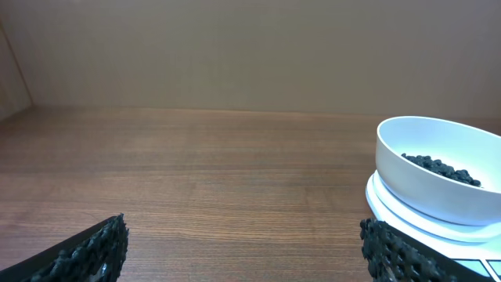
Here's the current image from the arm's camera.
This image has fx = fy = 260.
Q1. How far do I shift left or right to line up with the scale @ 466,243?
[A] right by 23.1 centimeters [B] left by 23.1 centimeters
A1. [A] right by 23.1 centimeters

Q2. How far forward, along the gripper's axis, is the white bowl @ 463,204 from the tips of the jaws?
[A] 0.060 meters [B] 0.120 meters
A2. [B] 0.120 meters

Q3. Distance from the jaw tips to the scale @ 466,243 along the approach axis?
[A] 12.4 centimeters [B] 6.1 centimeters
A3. [A] 12.4 centimeters

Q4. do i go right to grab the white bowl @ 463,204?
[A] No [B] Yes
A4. [B] Yes

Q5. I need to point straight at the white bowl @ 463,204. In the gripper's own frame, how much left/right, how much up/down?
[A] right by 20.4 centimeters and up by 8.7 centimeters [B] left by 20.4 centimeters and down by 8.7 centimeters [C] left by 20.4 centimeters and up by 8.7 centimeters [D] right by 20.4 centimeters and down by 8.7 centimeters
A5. [D] right by 20.4 centimeters and down by 8.7 centimeters

